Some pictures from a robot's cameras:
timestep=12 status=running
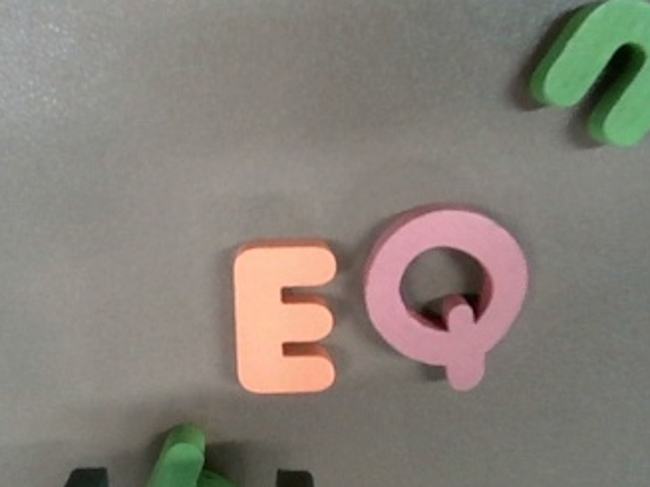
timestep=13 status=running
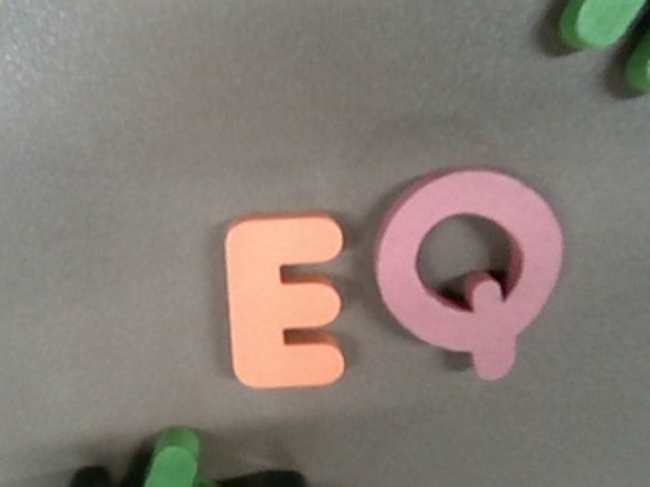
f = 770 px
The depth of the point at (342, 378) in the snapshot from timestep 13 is 15.1 centimeters.
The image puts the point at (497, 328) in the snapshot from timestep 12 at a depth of 16.3 centimeters.
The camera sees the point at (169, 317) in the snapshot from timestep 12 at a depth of 16.4 centimeters.
